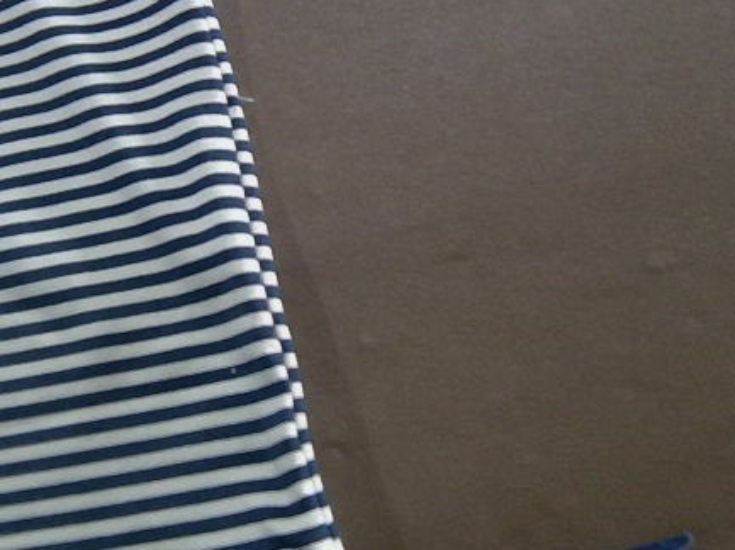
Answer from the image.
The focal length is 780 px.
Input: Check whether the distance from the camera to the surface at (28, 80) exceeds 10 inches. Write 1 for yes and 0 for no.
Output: 0
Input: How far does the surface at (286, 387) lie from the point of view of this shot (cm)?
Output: 17.1 centimeters
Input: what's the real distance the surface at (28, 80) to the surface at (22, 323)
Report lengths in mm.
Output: 64 millimeters
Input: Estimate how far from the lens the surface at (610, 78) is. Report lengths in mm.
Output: 190 millimeters
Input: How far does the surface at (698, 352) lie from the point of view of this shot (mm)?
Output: 175 millimeters
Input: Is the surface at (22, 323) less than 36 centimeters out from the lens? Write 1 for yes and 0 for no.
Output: 1
